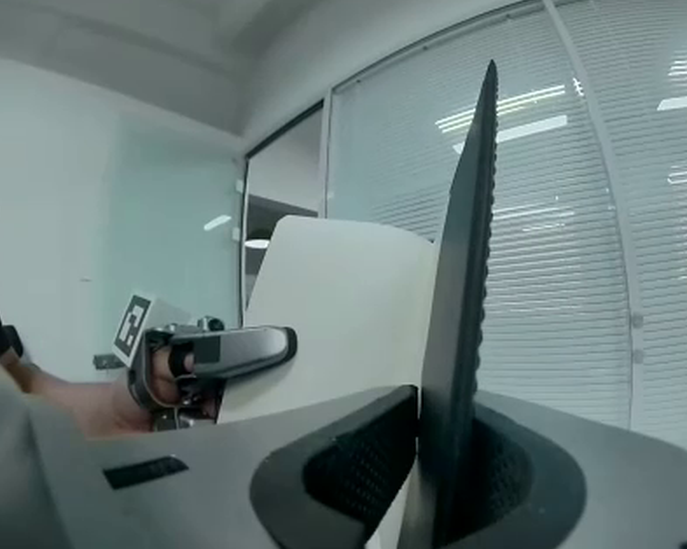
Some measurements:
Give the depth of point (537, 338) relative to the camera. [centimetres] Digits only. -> 64
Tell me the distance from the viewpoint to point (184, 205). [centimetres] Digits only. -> 171
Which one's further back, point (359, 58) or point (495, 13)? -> point (359, 58)
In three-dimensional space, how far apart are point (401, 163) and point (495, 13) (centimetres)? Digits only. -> 80
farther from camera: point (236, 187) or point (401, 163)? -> point (236, 187)
